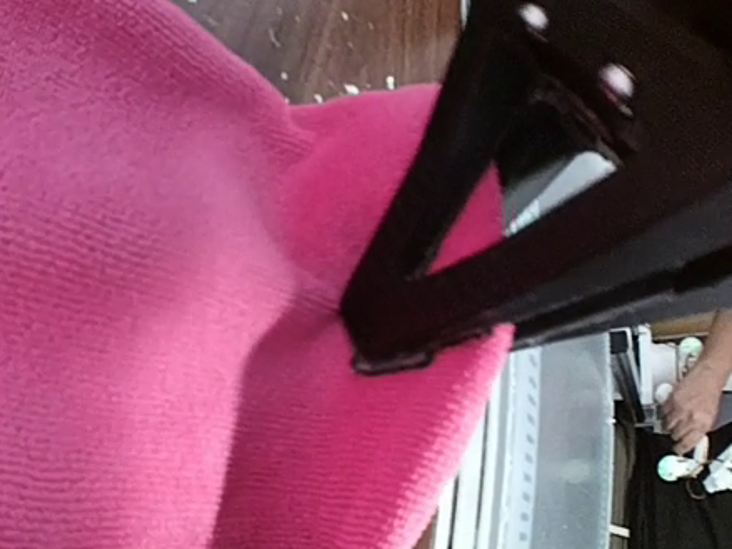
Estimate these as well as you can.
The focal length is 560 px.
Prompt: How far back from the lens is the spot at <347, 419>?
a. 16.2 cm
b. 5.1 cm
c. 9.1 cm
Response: c

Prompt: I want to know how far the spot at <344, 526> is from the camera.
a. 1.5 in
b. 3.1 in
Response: b

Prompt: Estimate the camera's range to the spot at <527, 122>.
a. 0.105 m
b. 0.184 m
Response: a

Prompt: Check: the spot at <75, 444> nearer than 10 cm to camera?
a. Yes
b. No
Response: a

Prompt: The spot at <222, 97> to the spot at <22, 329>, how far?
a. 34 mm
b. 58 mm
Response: b

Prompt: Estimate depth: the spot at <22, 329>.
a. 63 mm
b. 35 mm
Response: a

